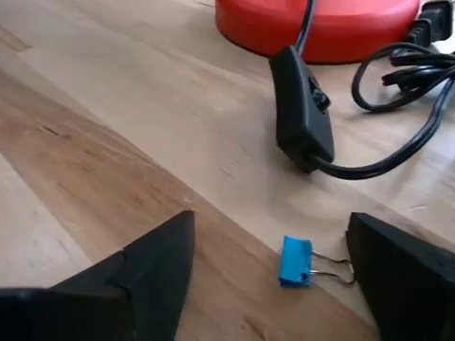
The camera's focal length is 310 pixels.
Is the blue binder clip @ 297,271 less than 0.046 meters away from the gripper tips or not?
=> yes
